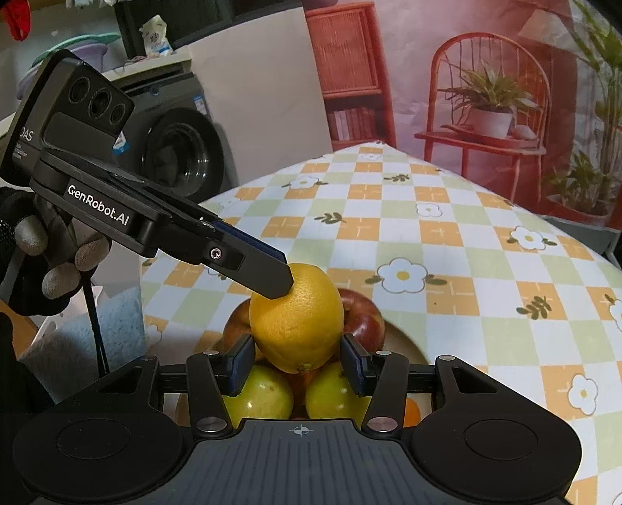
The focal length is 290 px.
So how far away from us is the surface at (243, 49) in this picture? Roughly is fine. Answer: Approx. 39 inches
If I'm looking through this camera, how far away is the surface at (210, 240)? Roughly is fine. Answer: Approx. 5 inches
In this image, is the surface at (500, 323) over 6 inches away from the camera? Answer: Yes
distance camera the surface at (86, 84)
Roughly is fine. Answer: Approx. 4 inches
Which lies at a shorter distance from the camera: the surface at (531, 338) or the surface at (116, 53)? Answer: The surface at (531, 338)
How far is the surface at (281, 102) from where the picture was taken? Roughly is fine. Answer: Approx. 45 inches
